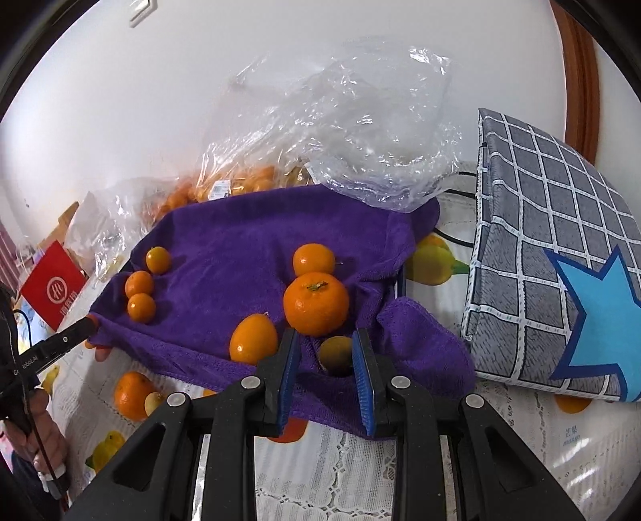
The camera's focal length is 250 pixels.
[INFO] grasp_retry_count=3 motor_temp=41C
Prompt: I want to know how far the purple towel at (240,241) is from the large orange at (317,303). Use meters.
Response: 0.162 m

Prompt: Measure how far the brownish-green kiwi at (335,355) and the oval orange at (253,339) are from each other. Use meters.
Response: 0.050 m

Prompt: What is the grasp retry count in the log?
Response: The grasp retry count is 3.

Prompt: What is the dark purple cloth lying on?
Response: A table with a fruit-print cover

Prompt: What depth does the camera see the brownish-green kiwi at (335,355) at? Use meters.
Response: 0.133 m

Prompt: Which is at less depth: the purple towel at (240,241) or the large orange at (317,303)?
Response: The large orange

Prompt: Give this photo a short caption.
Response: A robot gripper reaches toward citrus fruit on a purple towel.

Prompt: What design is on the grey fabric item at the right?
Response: It has a grid of white lines and a blue star.

